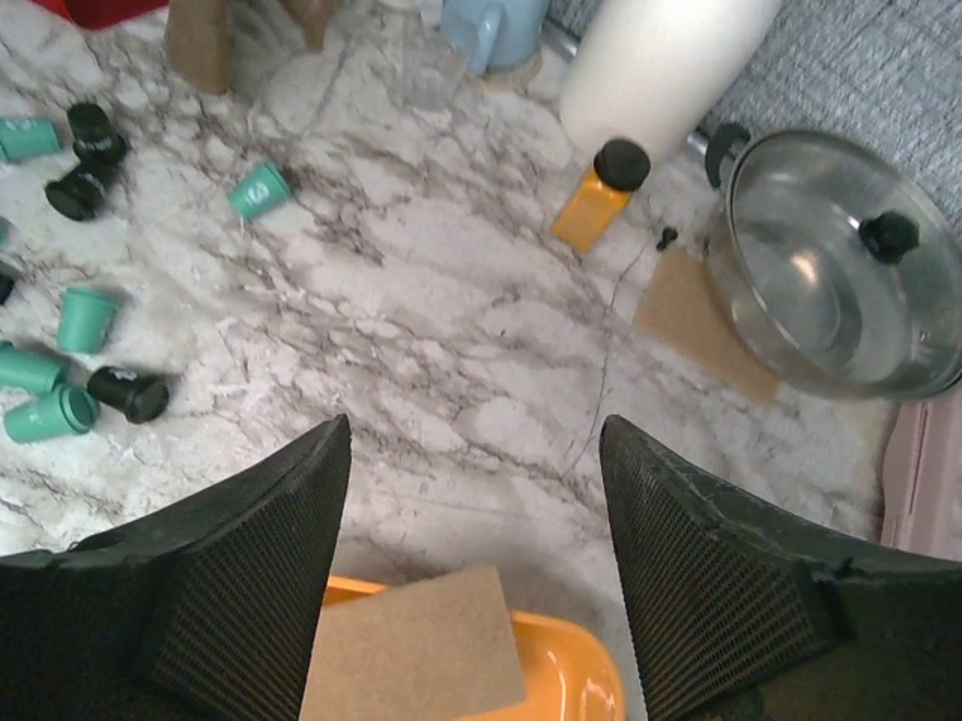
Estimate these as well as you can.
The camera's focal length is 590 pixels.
Question: If your eyes travel up the frame, which of the tan card located at <414, 654> or the capsules located at <86, 319> is the final one they meet?
Answer: the capsules

Question: To slide the capsules located at <86, 319> toward the tan card located at <414, 654>, which way do I push it, left or right, from the camera's view?
Answer: right

Question: If the image were rotated 90 degrees counterclockwise, would the capsules located at <86, 319> be above or below the tan card located at <414, 654>?
Answer: below

